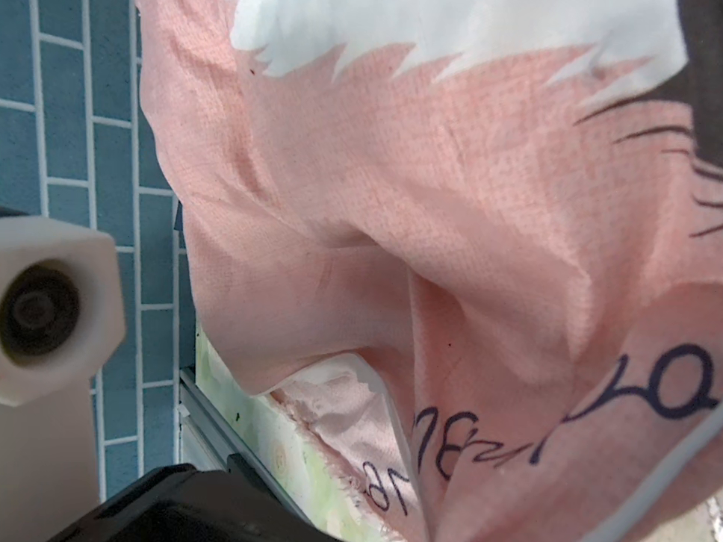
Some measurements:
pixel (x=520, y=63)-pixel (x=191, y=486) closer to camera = pixel (x=520, y=63)
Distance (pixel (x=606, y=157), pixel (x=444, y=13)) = 5cm
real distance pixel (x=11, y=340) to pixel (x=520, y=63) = 11cm
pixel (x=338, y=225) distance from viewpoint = 19cm
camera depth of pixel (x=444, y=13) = 12cm
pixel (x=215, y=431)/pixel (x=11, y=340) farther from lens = pixel (x=215, y=431)
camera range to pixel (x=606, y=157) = 10cm
